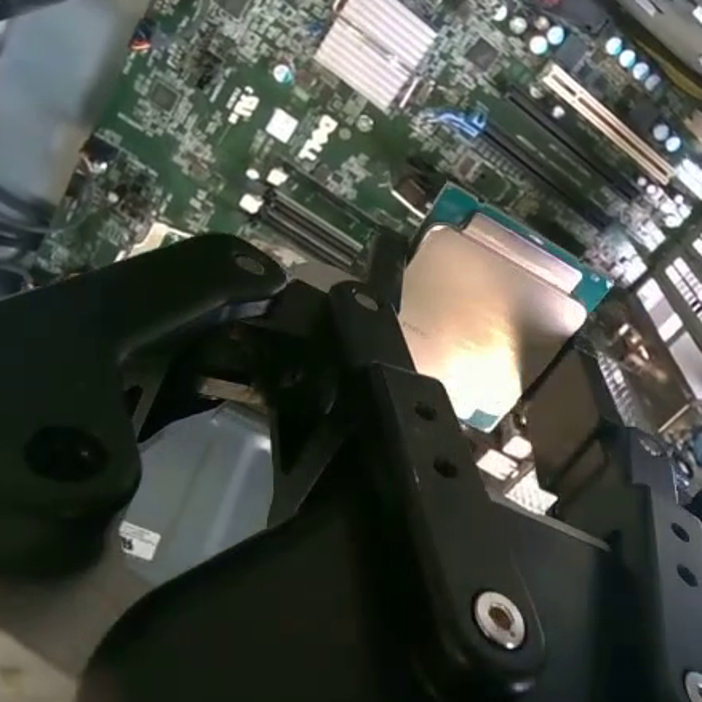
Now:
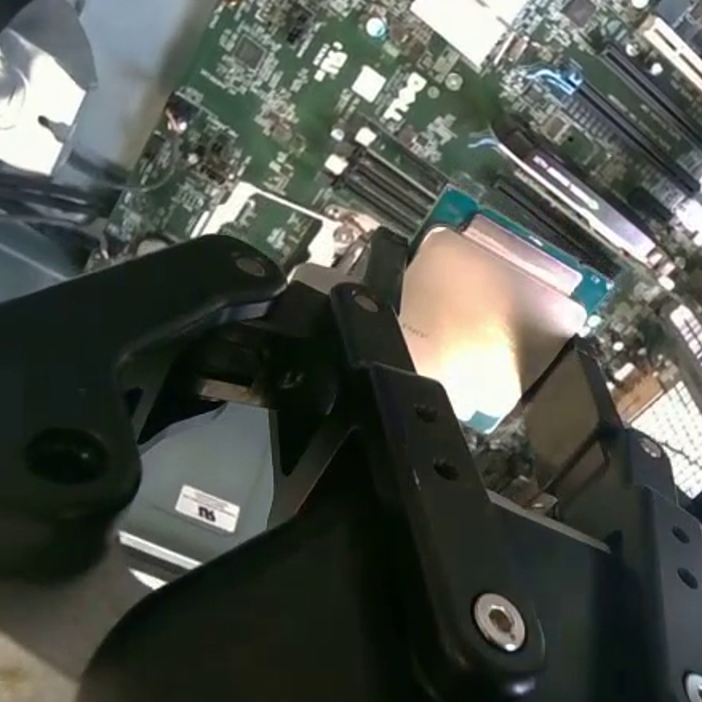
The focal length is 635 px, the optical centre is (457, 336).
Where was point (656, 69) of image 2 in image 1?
[558, 112]
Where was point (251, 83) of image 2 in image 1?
[168, 125]
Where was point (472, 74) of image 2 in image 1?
[382, 116]
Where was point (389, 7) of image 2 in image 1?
[296, 53]
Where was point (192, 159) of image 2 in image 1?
[112, 197]
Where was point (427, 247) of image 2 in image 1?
moved
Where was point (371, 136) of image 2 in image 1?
[283, 177]
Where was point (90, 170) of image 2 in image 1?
[18, 205]
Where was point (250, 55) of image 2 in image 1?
[164, 99]
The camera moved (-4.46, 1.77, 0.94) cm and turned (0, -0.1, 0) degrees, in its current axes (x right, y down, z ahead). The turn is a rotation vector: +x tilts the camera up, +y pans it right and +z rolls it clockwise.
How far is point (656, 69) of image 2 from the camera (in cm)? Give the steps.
In image 1: (558, 112)
Lens distortion: small
Without the rotation = (558, 112) rotated by (0, 0.1, 0) degrees = (559, 112)
Parallax in x = 559 - 656 = -97 px
Pixels from centre = 559 - 457 = 102 px
Depth = (focal length * move right - pixels from centre * move ahead) / parallax = (635 * (-4.46) - 102 * 0.94) / (-97) = (-2832.1 - 95.88) / (-97) = -2927.98 / (-97) = 30.2 cm
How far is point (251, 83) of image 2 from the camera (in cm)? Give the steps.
In image 1: (168, 125)
Lens distortion: small
Without the rotation = (168, 125) rotated by (0, 0.1, 0) degrees = (169, 125)
Parallax in x = 169 - 251 = -82 px
Pixels from centre = 169 - 457 = -288 px
Depth = (focal length * move right - pixels from centre * move ahead) / parallax = (635 * (-4.46) - (-288) * 0.94) / (-82) = (-2832.1 - (-270.72)) / (-82) = -2561.38 / (-82) = 31.2 cm
